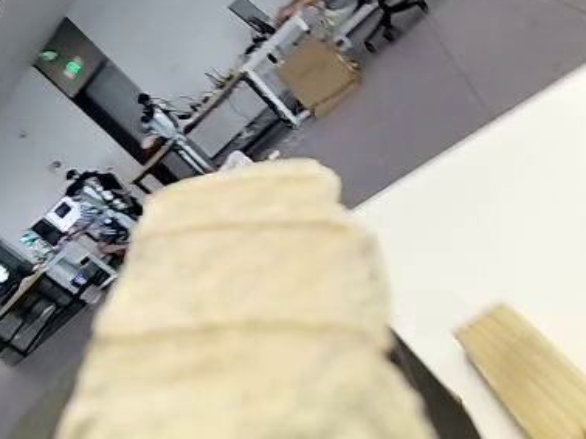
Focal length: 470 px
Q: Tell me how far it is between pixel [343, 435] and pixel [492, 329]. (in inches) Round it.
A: Around 11 inches.
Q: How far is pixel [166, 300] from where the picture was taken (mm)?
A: Around 70 millimetres.
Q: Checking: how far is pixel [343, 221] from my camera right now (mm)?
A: Around 81 millimetres.
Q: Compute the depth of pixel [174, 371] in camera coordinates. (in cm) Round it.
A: Around 6 centimetres.
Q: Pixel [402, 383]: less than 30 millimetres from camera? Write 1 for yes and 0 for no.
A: 0
